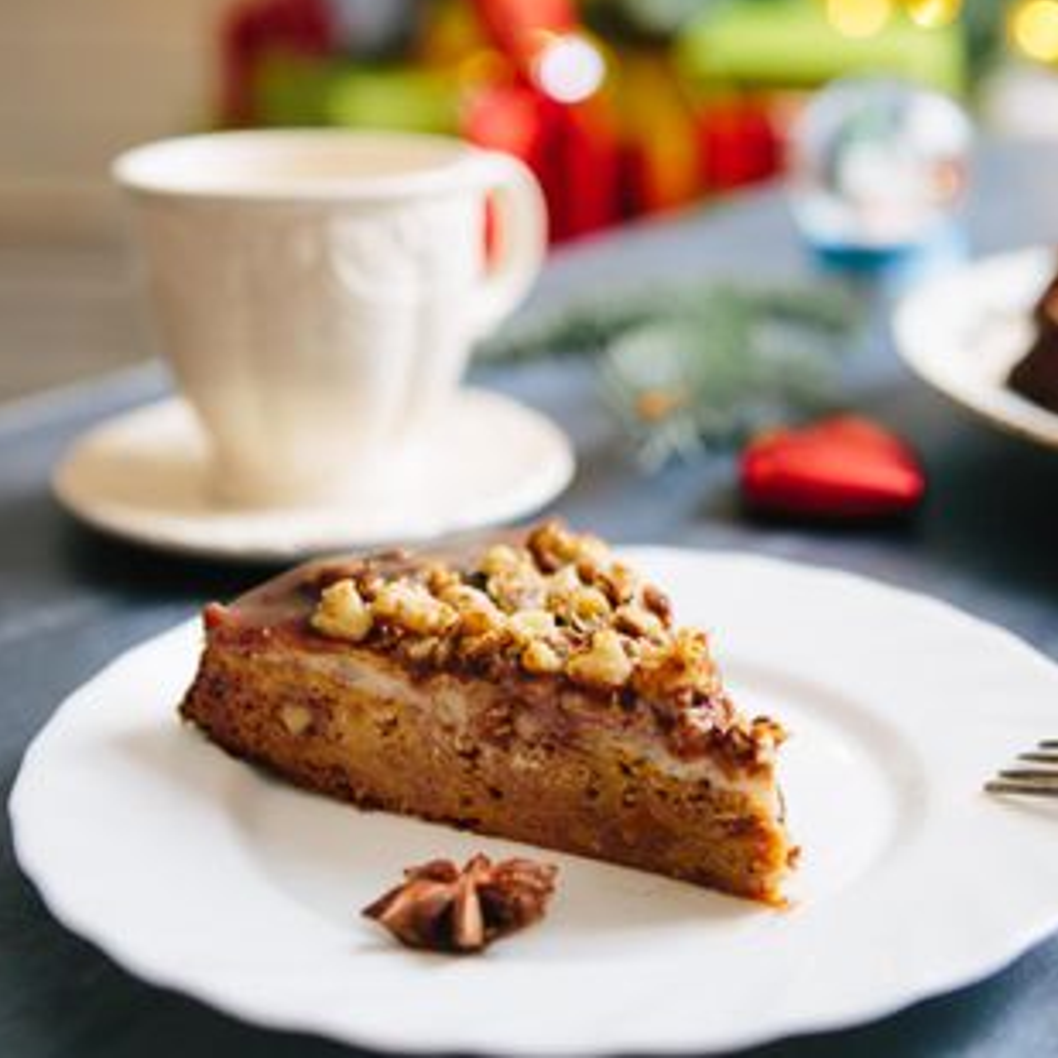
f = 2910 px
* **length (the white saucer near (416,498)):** 12.1 centimetres
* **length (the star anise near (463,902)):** 3.2 centimetres
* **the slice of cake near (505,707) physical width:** 5.8 centimetres
